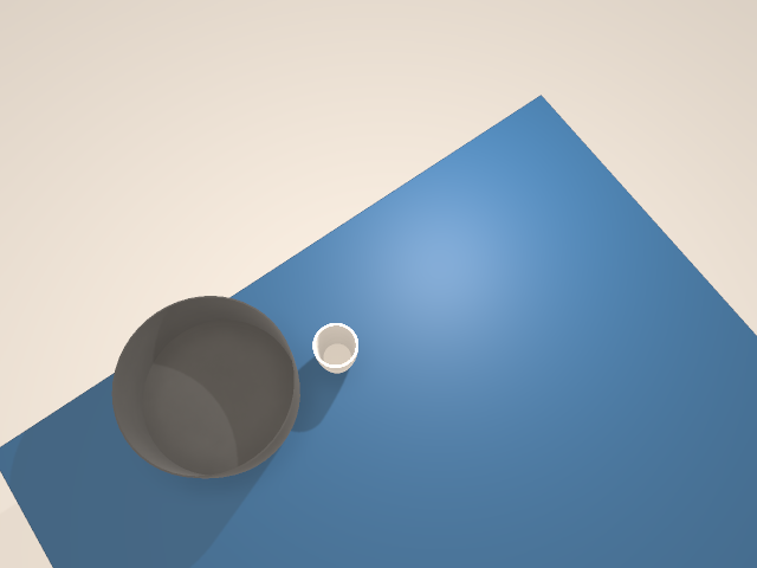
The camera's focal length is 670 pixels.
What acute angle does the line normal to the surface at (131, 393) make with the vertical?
88 degrees.
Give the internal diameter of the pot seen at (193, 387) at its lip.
25.5 centimeters.
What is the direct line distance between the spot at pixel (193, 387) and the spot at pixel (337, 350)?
23.8 centimeters.
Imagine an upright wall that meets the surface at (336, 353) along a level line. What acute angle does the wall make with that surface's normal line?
0 degrees.
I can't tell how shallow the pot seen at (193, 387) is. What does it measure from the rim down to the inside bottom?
12.2 centimeters.
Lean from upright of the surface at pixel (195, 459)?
90 degrees.
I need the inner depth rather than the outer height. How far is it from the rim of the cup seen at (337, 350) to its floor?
9.2 centimeters.
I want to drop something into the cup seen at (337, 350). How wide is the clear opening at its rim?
6.1 centimeters.
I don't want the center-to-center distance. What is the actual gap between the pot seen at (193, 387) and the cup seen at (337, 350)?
3.1 centimeters.
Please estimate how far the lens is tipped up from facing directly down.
17 degrees.
